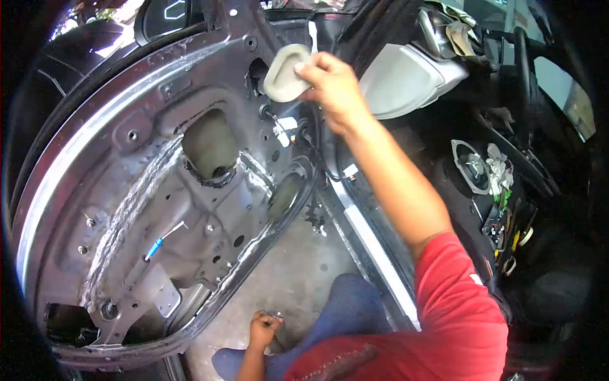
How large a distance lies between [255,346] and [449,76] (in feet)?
2.872

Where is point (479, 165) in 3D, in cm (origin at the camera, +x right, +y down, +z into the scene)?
(52.9, -8.5, 41.3)

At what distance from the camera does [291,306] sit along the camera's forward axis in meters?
0.882

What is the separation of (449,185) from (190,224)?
659 millimetres

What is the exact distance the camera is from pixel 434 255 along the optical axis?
24.5cm

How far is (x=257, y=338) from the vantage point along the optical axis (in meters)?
0.481

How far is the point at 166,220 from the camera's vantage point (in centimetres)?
24.2

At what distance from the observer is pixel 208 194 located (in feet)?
1.031

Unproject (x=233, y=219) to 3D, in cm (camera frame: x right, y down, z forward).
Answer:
(-16.5, 6.0, 42.1)

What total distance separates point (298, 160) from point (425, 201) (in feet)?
1.176

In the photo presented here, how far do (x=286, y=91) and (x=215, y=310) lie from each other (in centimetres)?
65.4

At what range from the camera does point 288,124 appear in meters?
0.330

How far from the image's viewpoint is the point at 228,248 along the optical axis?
1.454 feet

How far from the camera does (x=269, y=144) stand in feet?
1.269

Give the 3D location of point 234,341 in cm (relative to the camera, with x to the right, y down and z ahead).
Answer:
(-39.4, 81.6, 78.7)

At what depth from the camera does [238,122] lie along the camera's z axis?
0.311 m
